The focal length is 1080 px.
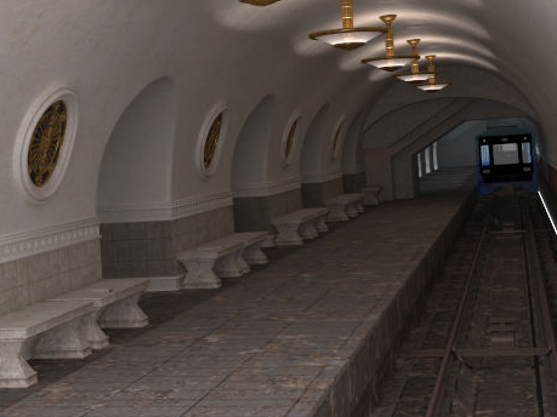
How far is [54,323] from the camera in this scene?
31.3ft

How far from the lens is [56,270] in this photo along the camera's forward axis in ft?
36.4

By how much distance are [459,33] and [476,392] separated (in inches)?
364

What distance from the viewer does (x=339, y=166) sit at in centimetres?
2942

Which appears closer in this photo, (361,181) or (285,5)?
(285,5)

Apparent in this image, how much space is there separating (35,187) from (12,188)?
37 cm

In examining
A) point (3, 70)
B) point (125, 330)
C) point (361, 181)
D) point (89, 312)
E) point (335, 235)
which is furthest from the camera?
point (361, 181)

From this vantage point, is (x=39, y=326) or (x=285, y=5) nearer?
(x=39, y=326)

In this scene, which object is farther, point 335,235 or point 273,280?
point 335,235

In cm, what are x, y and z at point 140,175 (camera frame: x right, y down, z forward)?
(-193, -47, 1494)

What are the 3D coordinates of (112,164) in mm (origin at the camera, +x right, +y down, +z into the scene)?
(-2329, -620, 14987)

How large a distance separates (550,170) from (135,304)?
20.7m

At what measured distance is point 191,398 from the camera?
8325 mm

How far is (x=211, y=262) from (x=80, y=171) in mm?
3675

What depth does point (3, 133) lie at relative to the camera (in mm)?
9674

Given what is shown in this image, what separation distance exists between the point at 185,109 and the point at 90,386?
6.40 m

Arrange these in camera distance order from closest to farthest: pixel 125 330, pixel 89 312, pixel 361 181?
pixel 89 312, pixel 125 330, pixel 361 181

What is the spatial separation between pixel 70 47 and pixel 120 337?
3.11 meters

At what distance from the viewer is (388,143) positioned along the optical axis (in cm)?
3364

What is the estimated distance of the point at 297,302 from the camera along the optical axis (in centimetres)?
1308

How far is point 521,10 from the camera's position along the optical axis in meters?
11.1

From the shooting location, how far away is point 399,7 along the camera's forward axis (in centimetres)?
1717

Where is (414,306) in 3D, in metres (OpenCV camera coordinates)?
(2.11, 1.52, 17.01)
